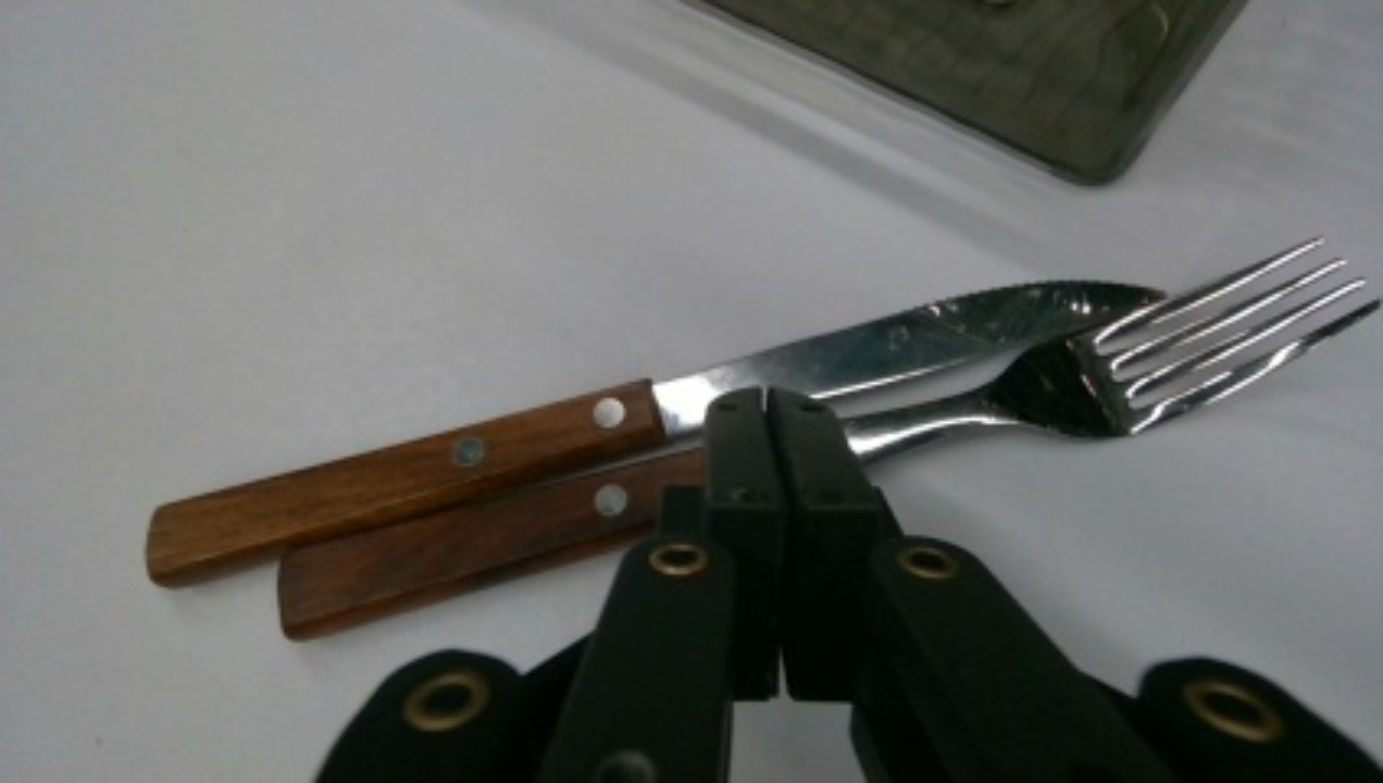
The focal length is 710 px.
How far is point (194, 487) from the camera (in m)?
0.14
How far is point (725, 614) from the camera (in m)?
0.06
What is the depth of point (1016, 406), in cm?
13.4
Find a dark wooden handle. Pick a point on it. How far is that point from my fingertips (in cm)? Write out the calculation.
Where the fingertips would meet: at (746, 432), depth ≈ 11.2 cm
Dark wooden handle: at (216, 530), depth ≈ 13.0 cm
Forward = object depth - fingertip depth = 13.0 - 11.2 = 1.8 cm
Right of the fingertips ≈ -9.6 cm
Down from the fingertips ≈ 1.9 cm
Distance = √(forward² + right² + down²) = √(1.8² + (-9.6)² + 1.9²) = 10.0 cm
